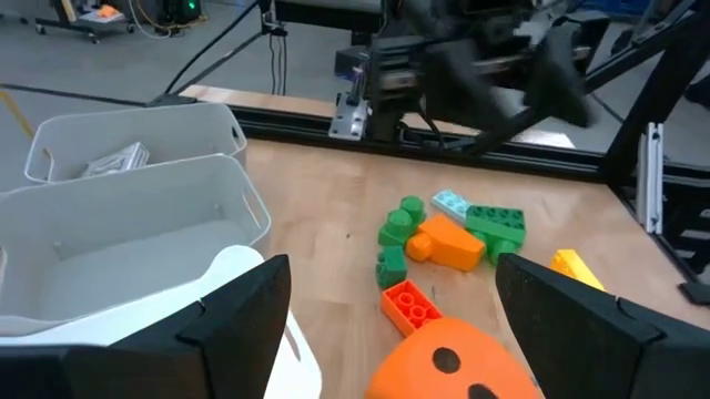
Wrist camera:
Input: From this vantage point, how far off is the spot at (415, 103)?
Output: Estimated at 27.7 centimeters.
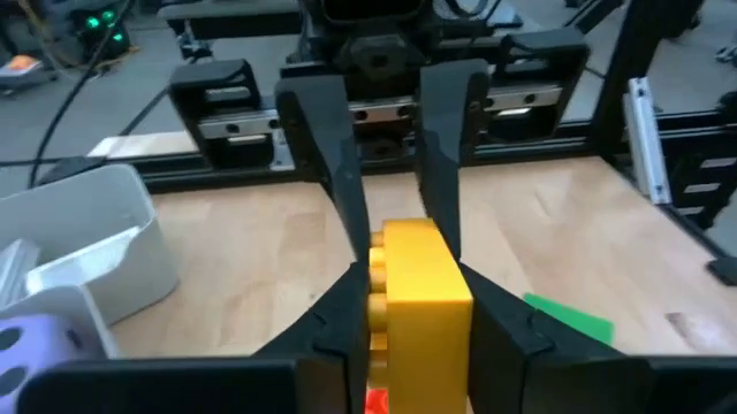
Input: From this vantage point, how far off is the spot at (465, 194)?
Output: Estimated at 44.7 centimeters.
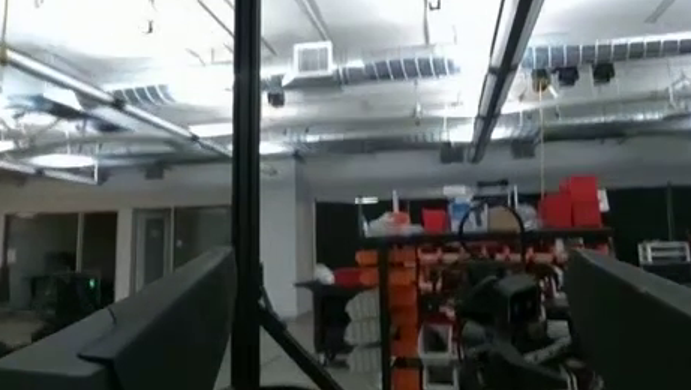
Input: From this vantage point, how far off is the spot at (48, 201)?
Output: Estimated at 481.9 centimeters.
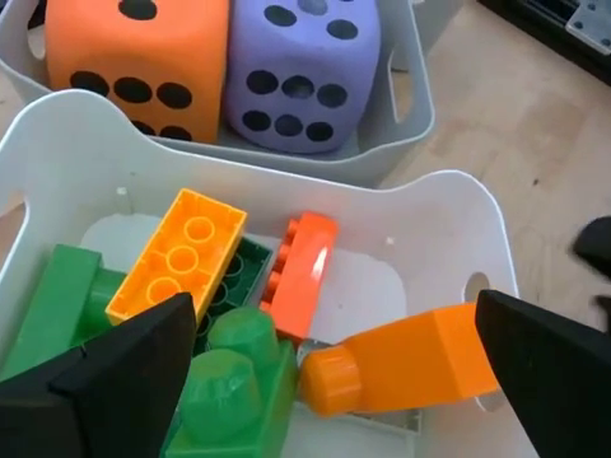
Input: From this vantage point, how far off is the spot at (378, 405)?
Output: Estimated at 16.1 centimeters.
